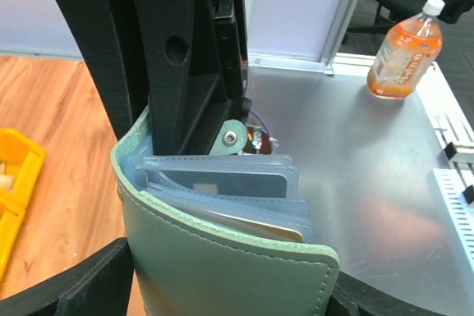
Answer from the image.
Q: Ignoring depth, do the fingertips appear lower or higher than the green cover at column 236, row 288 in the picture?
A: Higher.
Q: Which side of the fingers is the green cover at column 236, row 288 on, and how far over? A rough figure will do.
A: 1 cm right.
